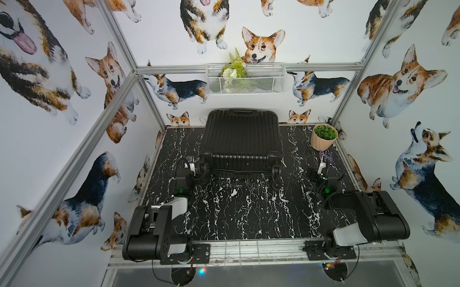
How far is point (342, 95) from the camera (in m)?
1.121
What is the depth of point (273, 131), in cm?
92.2
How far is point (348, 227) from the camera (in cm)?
58.0
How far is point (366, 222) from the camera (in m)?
0.465
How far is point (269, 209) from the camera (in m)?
0.875
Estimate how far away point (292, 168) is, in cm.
102.5
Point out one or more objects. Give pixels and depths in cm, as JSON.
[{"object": "peach plastic flower pot", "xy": [319, 144], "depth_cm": 103.9}, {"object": "artificial fern with white flower", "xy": [230, 73], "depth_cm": 84.4}, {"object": "green artificial succulent plant", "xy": [325, 132], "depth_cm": 104.7}]
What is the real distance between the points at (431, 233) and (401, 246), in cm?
17.2
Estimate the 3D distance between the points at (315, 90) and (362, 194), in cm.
76.3
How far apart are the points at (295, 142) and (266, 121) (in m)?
0.302
